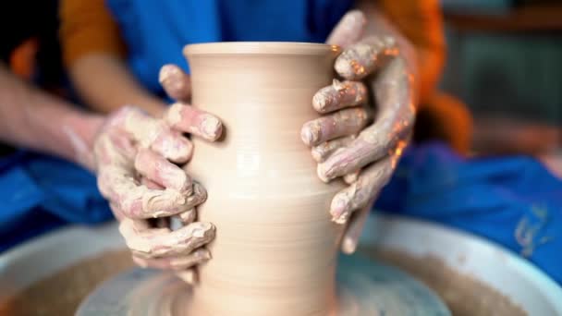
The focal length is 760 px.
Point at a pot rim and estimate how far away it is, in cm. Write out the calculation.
Location: (259, 47)
Edge pixels: (183, 49), (340, 49)
Size in the image = 340 - 183 = 157 px
Real size ~ 11.5 cm
Depth = focal length * real size / size in the image = 760 * 11.5 / 157 = 55.7 cm
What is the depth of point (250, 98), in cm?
57.2
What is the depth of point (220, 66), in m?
0.571
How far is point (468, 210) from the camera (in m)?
0.805
